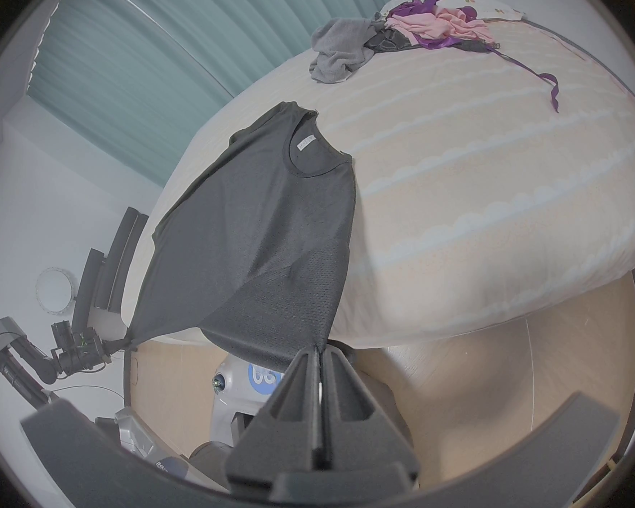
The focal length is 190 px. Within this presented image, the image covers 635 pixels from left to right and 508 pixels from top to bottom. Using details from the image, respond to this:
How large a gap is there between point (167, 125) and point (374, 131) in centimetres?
221.1

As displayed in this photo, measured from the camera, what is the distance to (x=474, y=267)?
0.381 feet

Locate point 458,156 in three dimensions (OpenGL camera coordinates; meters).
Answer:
(0.142, 0.098, -0.147)

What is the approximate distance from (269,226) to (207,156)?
57.6 centimetres

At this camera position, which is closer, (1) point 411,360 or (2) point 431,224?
(2) point 431,224

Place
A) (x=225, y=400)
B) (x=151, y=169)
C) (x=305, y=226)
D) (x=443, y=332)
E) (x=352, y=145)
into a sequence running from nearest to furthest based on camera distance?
1. (x=443, y=332)
2. (x=305, y=226)
3. (x=352, y=145)
4. (x=225, y=400)
5. (x=151, y=169)

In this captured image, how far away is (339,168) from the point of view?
0.671 ft

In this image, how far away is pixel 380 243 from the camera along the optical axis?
0.518ft

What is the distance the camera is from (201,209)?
0.365m

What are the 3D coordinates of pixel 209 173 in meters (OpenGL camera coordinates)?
(-0.279, 0.208, -0.415)

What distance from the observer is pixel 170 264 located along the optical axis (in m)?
0.358

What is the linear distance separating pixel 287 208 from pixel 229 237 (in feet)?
0.370

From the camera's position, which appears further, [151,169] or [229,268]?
[151,169]

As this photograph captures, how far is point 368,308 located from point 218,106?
1965mm

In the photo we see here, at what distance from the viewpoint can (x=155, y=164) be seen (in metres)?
1.684

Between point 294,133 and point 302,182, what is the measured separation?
0.449ft

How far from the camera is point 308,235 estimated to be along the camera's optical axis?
0.611ft

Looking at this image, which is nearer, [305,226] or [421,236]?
[421,236]

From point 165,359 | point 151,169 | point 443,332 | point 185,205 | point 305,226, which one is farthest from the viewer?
point 151,169

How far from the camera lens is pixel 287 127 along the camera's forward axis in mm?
303

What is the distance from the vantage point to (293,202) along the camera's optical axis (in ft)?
0.713

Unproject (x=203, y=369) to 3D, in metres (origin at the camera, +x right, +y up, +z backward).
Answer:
(-0.619, -0.626, -0.816)

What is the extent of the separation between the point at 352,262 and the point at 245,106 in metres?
0.855
